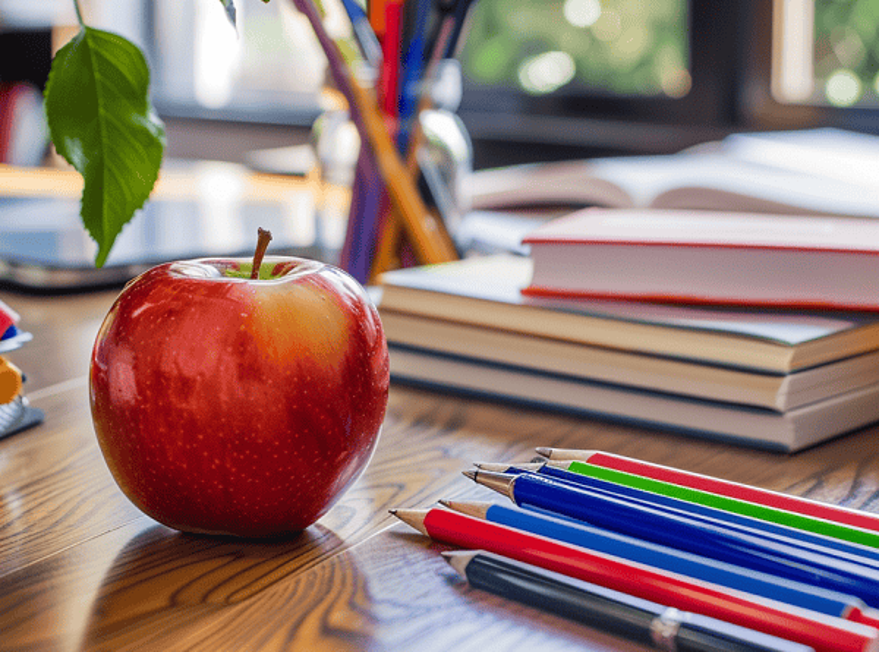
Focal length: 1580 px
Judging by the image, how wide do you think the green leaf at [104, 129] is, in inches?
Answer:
1.2in
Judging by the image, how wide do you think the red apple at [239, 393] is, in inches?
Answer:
3.1in
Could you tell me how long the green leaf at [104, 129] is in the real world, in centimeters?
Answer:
6.4cm
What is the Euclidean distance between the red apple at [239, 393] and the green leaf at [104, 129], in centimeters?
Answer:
8.7cm
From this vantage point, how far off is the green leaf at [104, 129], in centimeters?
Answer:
43.7cm
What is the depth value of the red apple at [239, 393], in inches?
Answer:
16.2in
